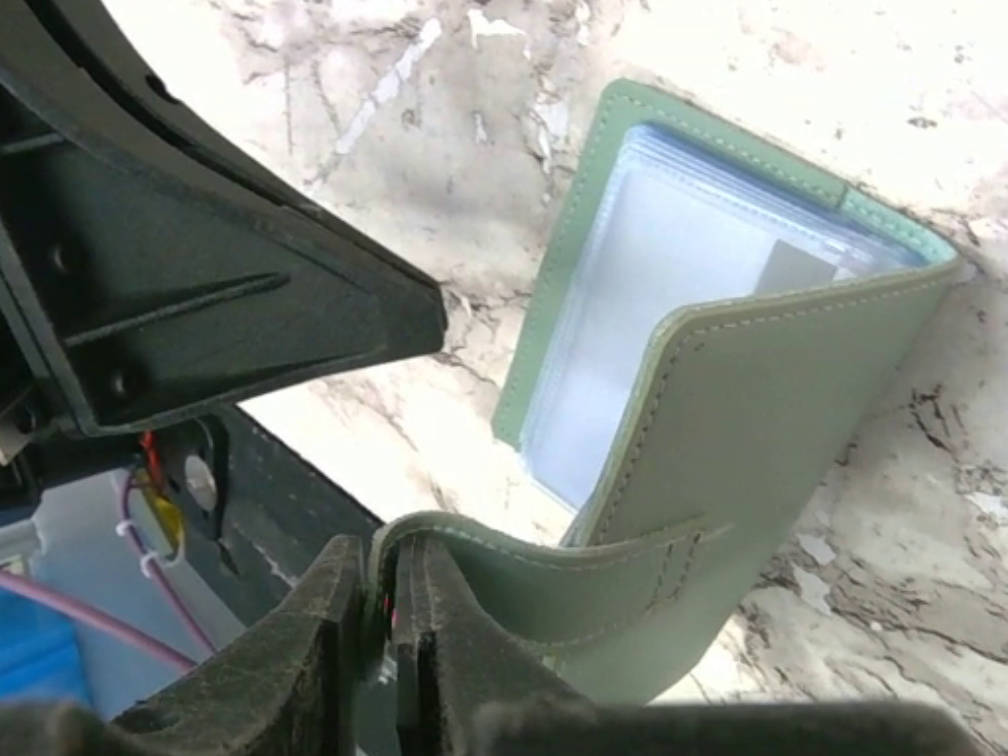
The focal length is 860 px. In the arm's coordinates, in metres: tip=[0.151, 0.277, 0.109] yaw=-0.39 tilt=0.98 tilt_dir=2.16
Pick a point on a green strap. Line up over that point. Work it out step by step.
Green strap: at (567, 569)
Going straight down, the gripper lands at: (705, 425)
Gap right in the image ≈ 0.025 m, ignoring height (the point only appears left of the landing spot because of the viewpoint)
Gap up in the image ≈ 0.002 m
Image right, in the arm's axes = (cos(yaw), sin(yaw)) = (cos(-0.39), sin(-0.39)) = (0.925, -0.380)
Image up, in the arm's axes = (-sin(yaw), cos(yaw)) = (0.380, 0.925)
Move = gap right × image right + gap up × image up = 0.025 × (0.925, -0.380) + 0.002 × (0.380, 0.925) = (0.024, -0.008) m
New position = tip + move = (0.151, 0.277) + (0.024, -0.008) = (0.175, 0.269) m
Length of the move = √(0.024² + (-0.008)²) = 0.025 m
Lined up to begin with (within 0.02 m)? 0.025 ≥ 0.02, so no
